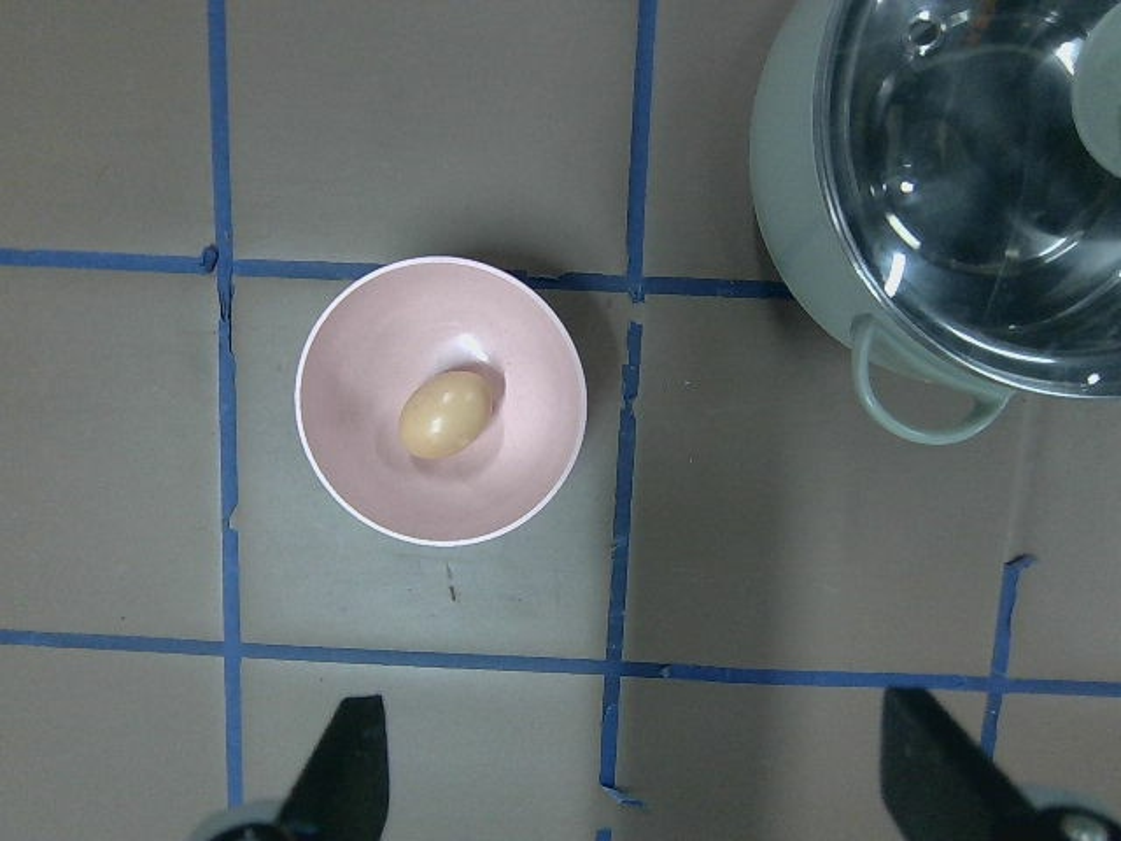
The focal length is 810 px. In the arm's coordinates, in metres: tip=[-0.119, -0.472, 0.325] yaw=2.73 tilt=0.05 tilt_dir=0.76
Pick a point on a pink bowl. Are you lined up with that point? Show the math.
Pink bowl: pixel (417, 319)
Where the gripper would land: (597, 434)
Offset right in the image ≈ -0.103 m
Offset up in the image ≈ 0.069 m
Image right, in the arm's axes = (cos(yaw), sin(yaw)) = (cos(2.73), sin(2.73)) = (-0.916, 0.400)
Image up, in the arm's axes = (-sin(yaw), cos(yaw)) = (-0.400, -0.916)
Move = offset right · image right + offset up · image up = -0.103 · (-0.916, 0.400) + 0.069 · (-0.400, -0.916) = (0.067, -0.104) m
New position = tip + move = (-0.119, -0.472) + (0.067, -0.104) = (-0.052, -0.576) m
Length of the move = √(0.067² + (-0.104)²) = 0.124 m
Lined up (within 0.02 m)? 0.124 ≥ 0.02, so no
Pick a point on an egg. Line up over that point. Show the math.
Egg: pixel (445, 412)
Where the gripper would land: (597, 434)
Offset right in the image ≈ -0.085 m
Offset up in the image ≈ 0.019 m
Image right, in the arm's axes = (cos(yaw), sin(yaw)) = (cos(2.73), sin(2.73)) = (-0.916, 0.400)
Image up, in the arm's axes = (-sin(yaw), cos(yaw)) = (-0.400, -0.916)
Move = offset right · image right + offset up · image up = -0.085 · (-0.916, 0.400) + 0.019 · (-0.400, -0.916) = (0.070, -0.051) m
New position = tip + move = (-0.119, -0.472) + (0.070, -0.051) = (-0.049, -0.523) m
Length of the move = √(0.070² + (-0.051)²) = 0.087 m
Lined up already (within 0.02 m)? 0.087 ≥ 0.02, so no
